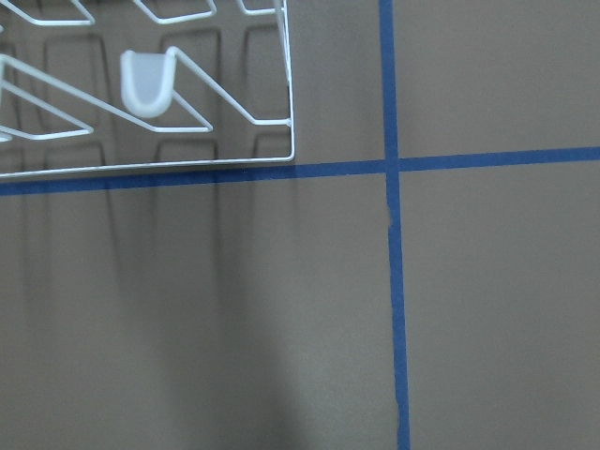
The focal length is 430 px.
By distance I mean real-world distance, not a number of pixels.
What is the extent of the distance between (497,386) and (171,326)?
0.253m

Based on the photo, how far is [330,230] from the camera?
12.77 inches

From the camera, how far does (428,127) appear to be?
0.318 m

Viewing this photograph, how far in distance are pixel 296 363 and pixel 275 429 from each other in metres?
0.056

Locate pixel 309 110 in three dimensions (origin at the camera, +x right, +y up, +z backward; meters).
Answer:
(0.006, 0.083, -0.319)

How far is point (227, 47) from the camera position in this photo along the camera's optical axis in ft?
1.034

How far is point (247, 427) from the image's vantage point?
33.6 centimetres

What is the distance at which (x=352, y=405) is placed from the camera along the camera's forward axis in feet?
1.094

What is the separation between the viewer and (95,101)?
31.6cm

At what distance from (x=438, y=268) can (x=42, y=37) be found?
0.335 metres

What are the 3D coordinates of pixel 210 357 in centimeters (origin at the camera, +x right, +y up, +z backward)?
(-7.0, -10.3, -33.2)

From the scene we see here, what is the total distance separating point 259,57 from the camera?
315 mm

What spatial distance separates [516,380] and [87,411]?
0.331 meters

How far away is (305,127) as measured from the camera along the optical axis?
31.9 cm

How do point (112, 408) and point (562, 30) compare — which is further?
point (112, 408)

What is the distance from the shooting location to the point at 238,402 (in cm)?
33.4

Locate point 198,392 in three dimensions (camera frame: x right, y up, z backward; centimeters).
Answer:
(-7.9, -13.0, -33.4)

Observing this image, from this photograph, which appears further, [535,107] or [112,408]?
[112,408]

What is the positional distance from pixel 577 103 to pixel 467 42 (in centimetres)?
9.2

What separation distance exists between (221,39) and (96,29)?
0.297 ft
